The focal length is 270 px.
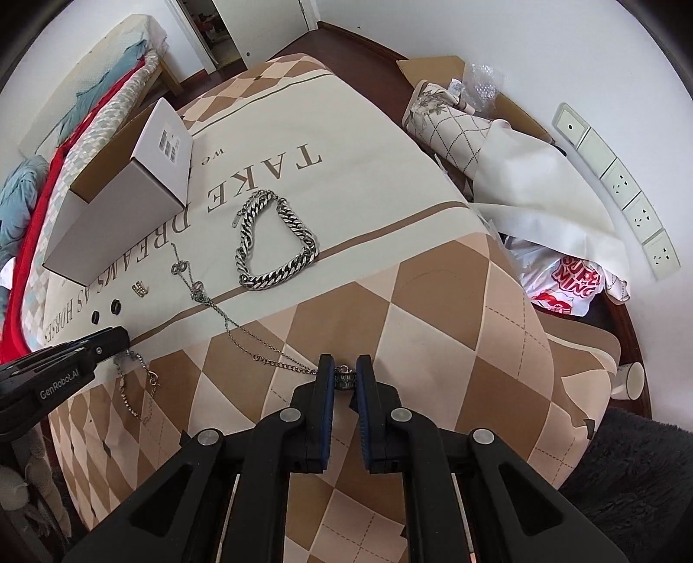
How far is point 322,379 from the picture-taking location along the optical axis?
10.0cm

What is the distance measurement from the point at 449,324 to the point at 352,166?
121 mm

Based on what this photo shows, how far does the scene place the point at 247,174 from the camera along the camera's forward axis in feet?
0.611

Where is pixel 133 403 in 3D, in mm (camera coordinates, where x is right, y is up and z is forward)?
(-164, -85, 146)

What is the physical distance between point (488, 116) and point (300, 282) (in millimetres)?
779

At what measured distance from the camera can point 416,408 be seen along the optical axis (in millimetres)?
118

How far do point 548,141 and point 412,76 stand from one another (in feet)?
1.319

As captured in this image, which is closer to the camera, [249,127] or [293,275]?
[293,275]

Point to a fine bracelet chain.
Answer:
(134, 381)

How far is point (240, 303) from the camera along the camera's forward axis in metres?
0.153

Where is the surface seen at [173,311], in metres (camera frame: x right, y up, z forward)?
(-0.121, -0.012, 0.161)

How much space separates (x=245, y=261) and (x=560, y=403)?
0.205 meters

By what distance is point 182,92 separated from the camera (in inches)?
52.66

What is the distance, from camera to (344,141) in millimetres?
180

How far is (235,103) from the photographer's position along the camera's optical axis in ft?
0.782

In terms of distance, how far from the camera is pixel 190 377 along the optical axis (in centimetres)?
14.4

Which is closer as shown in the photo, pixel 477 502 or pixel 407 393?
pixel 477 502

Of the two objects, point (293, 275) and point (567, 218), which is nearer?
point (293, 275)
